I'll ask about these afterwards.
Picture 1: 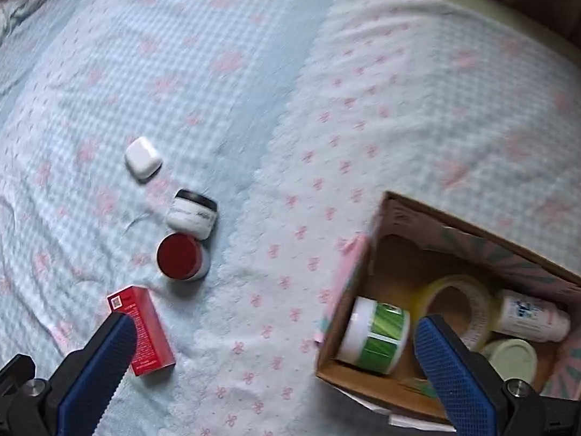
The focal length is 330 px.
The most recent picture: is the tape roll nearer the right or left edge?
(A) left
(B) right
(B)
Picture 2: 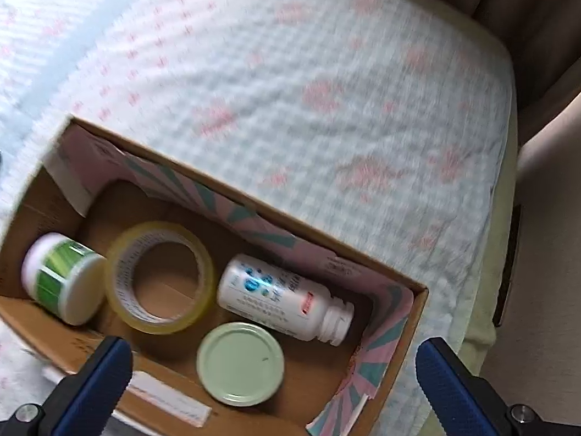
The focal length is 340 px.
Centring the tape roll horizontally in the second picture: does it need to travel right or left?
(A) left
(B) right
(B)
